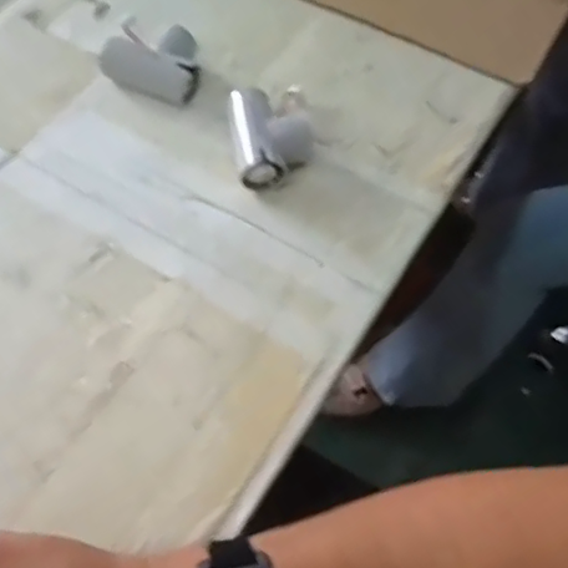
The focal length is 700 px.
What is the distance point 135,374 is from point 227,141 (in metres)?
0.198

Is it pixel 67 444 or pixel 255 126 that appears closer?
pixel 67 444

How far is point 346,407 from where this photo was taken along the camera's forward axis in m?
1.212

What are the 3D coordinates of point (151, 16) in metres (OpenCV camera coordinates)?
(-0.115, -0.231, 0.592)

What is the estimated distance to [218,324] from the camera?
45.6 cm

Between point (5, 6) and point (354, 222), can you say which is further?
point (5, 6)

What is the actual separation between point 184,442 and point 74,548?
10.2 centimetres

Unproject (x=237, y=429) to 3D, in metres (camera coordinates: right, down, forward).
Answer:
(-0.028, 0.086, 0.417)

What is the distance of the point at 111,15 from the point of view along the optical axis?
1.937ft

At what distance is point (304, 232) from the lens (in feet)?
1.624

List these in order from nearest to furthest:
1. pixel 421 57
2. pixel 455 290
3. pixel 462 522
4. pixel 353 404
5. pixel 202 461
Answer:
pixel 462 522, pixel 202 461, pixel 421 57, pixel 455 290, pixel 353 404

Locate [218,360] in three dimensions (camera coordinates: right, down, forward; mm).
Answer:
(-42, 48, 442)

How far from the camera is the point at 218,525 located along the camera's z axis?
399mm

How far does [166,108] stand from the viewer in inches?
21.54

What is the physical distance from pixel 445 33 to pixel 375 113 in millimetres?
140

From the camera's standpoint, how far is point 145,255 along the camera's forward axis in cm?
48.0

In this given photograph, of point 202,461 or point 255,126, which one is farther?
point 255,126

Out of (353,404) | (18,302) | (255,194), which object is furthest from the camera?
(353,404)

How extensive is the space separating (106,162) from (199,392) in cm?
20.2

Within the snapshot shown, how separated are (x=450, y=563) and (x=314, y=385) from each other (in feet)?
0.480

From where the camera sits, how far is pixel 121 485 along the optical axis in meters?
0.402

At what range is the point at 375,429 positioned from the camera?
1.190 metres
